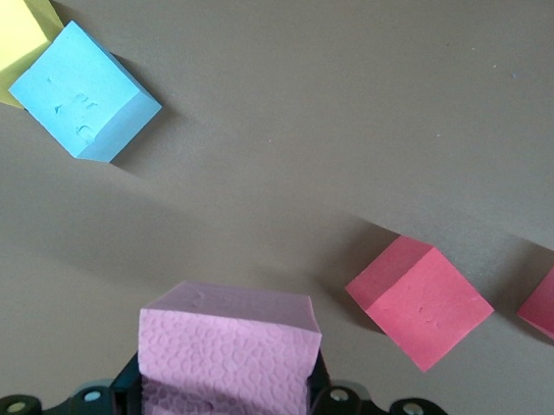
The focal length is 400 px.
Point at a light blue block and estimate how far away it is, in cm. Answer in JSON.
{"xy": [83, 92], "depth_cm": 24.6}
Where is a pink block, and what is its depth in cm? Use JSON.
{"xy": [231, 347], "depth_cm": 12.5}
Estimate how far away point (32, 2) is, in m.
0.253
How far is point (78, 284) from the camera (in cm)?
32.0
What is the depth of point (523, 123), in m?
0.300
